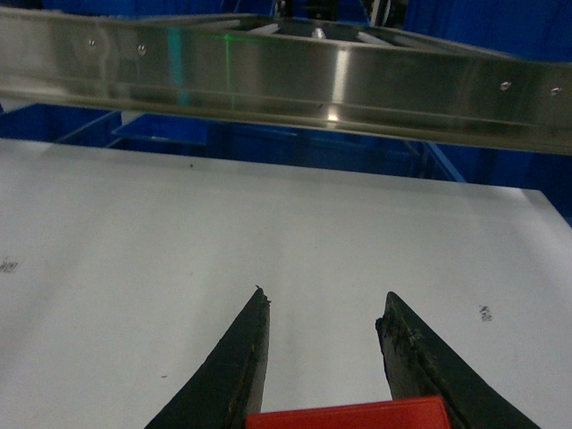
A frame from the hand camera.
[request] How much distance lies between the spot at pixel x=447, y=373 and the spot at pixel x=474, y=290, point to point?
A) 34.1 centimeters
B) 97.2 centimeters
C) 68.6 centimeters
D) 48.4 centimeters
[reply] A
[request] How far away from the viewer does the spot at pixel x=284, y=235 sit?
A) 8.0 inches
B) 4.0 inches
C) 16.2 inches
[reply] C
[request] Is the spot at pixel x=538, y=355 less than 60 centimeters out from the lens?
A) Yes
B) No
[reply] A
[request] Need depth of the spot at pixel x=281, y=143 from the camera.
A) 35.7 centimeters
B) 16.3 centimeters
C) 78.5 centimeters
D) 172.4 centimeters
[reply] C
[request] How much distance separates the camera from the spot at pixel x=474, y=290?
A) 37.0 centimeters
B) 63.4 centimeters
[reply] A
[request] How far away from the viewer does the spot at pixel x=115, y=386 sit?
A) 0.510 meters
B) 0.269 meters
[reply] B
